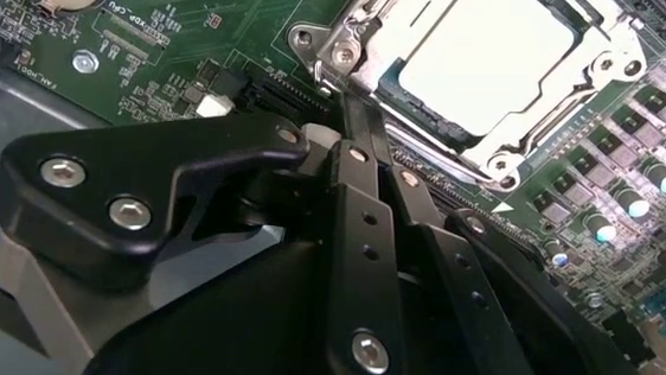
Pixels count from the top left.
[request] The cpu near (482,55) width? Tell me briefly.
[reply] Around 4.4 cm across.
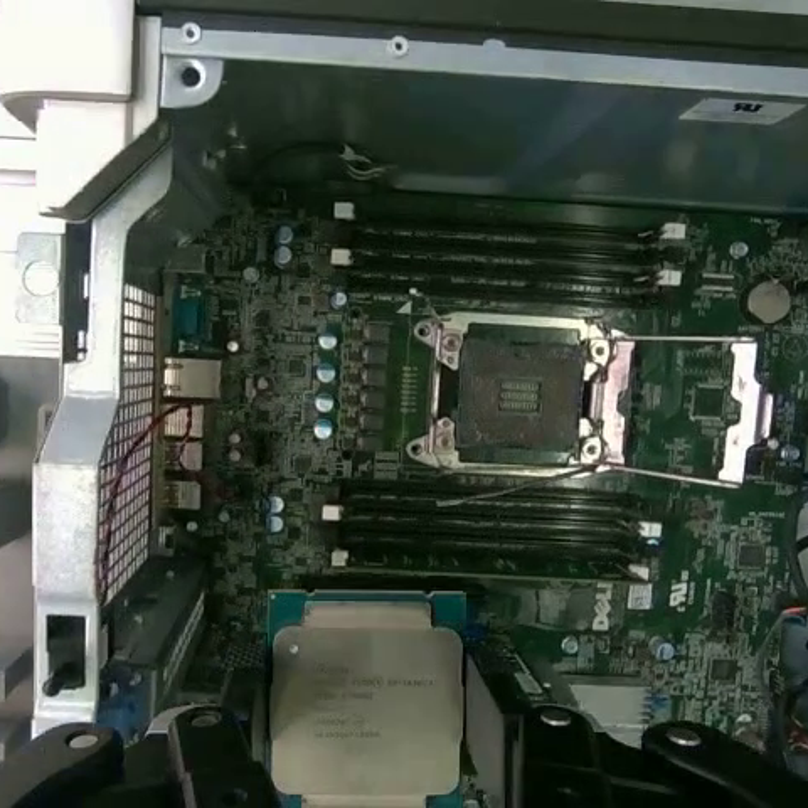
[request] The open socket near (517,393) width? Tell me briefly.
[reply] Around 6.9 cm across.
